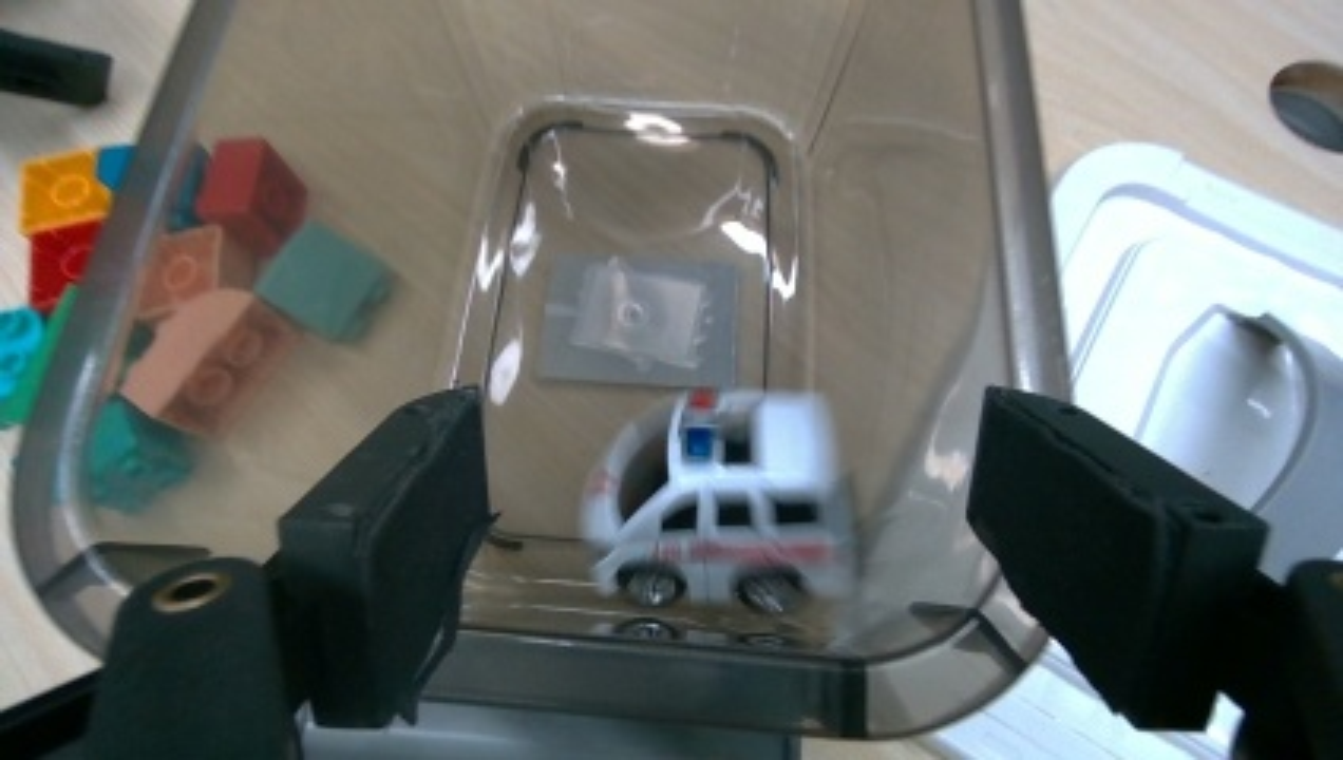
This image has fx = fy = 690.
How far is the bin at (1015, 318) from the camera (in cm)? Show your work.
Real size ≈ 16.7 cm
Edges: (52, 368), (1062, 368)
Apparent size = 1062 − 52 = 1010 px
Depth = focal length × real size / apparent size = 690 × 16.7 / 1010 = 11.4 cm
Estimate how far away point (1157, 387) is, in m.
0.240
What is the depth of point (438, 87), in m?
0.237
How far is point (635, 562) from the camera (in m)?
0.223
